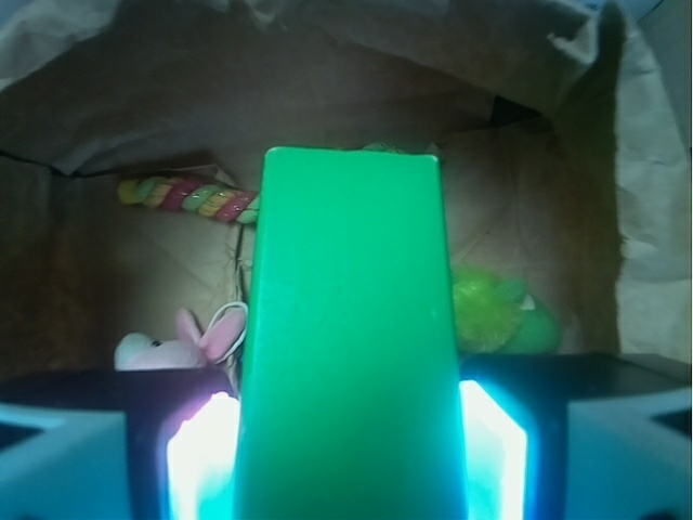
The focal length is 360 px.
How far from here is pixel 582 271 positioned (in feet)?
0.581

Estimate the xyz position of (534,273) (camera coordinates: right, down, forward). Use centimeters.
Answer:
(11.2, 0.5, 19.2)

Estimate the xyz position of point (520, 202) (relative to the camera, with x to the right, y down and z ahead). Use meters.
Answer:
(0.107, -0.035, 0.196)

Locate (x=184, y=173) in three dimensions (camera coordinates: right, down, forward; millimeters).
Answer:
(-80, -50, 195)

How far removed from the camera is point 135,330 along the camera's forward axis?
0.202 metres

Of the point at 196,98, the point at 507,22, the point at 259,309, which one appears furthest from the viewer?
the point at 196,98

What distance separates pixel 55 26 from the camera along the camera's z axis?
0.301ft

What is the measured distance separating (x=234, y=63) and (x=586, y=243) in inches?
7.61

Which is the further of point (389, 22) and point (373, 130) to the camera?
point (373, 130)

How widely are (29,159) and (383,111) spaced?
7.20 inches

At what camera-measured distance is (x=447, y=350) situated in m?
0.068

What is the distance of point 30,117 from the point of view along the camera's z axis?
0.141 m

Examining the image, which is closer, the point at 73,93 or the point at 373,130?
the point at 73,93

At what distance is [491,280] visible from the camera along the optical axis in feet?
0.536

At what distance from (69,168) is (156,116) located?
5.5 centimetres

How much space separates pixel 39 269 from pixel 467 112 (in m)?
0.251

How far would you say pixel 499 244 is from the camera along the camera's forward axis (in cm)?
19.8

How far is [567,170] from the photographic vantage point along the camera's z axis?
17.6cm

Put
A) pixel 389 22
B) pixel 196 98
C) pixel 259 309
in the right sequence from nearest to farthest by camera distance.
pixel 259 309 < pixel 389 22 < pixel 196 98

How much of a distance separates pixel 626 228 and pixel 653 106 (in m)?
0.031

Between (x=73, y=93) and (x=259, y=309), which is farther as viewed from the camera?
(x=73, y=93)

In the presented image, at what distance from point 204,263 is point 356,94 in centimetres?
12.7

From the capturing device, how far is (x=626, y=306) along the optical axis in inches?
3.70
